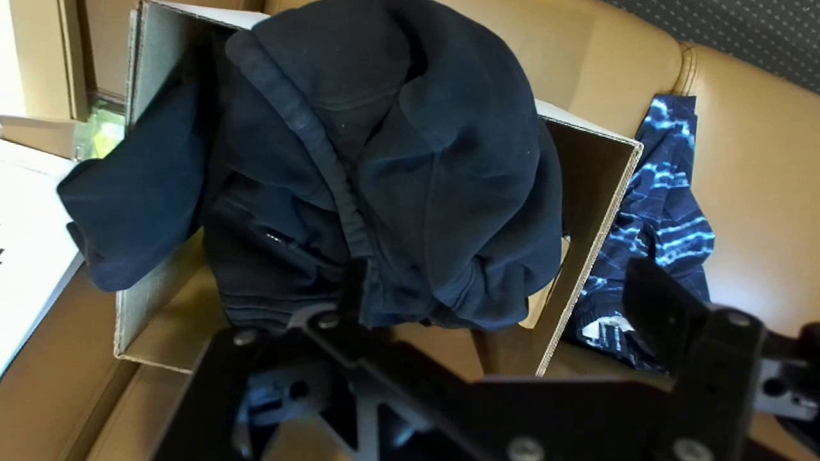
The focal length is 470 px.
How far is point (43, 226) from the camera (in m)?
0.50
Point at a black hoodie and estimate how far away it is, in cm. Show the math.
Position in the image: (385, 166)
Edge pixels: (76, 171), (559, 162)
Size in the image = sqrt((559 - 76)^2 + (171 - 162)^2) = 483 px
Real size: about 36.0 cm
Distance = focal length * real size / size in the image = 470 * 36.0 / 483 = 35.0 cm
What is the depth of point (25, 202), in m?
0.51
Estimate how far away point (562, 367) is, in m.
0.72
